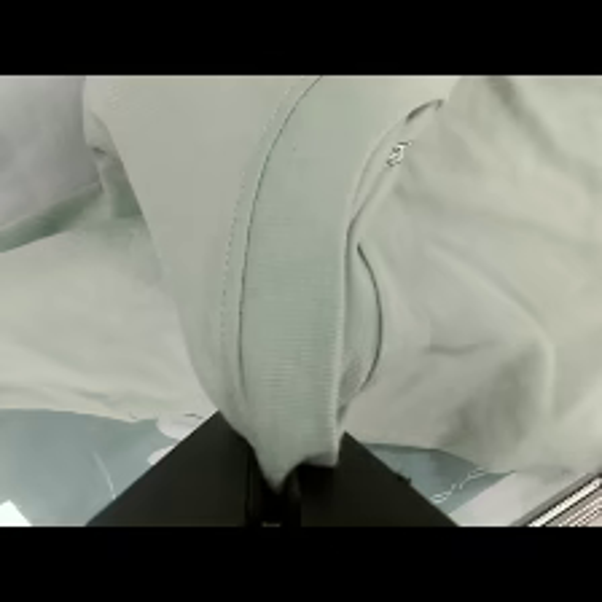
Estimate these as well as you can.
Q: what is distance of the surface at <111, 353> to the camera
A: Roughly 28.1 cm from the viewpoint.
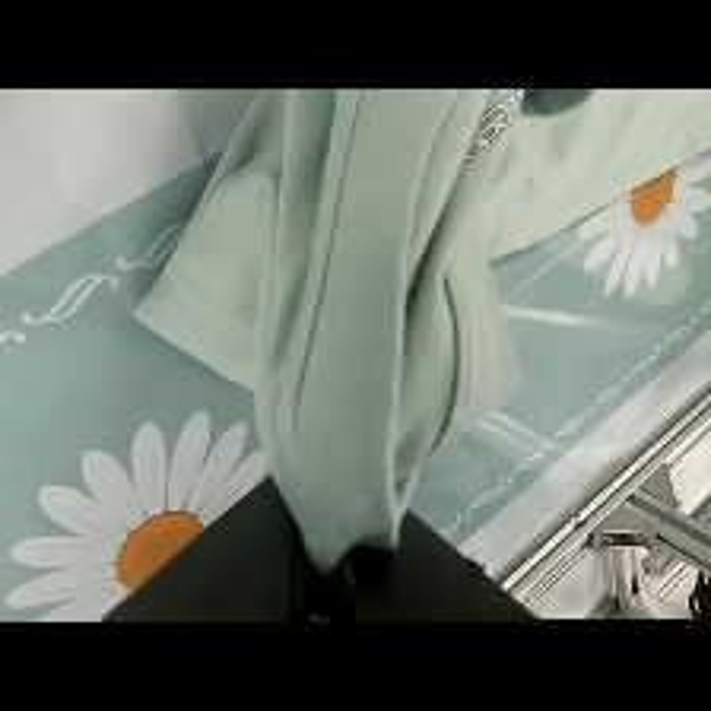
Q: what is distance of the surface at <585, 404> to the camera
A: Roughly 44.1 cm from the viewpoint.
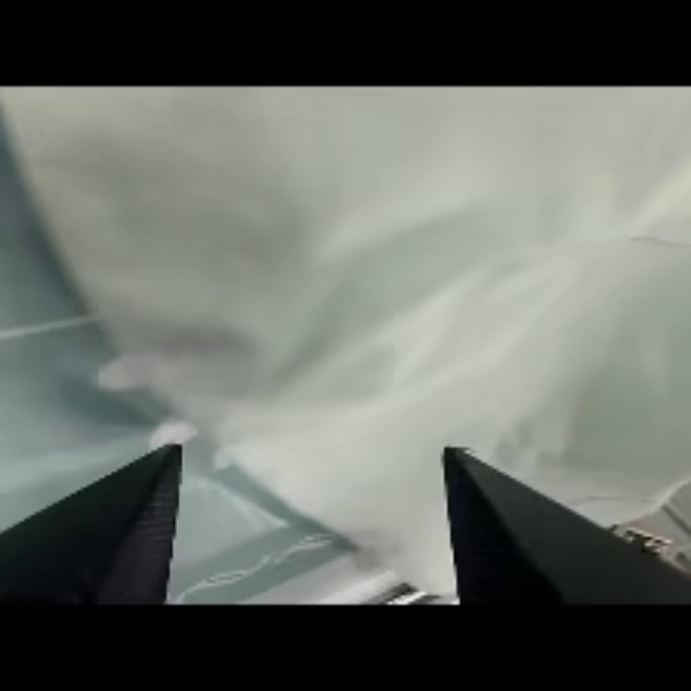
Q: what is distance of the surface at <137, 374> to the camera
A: Roughly 15.6 cm from the viewpoint.
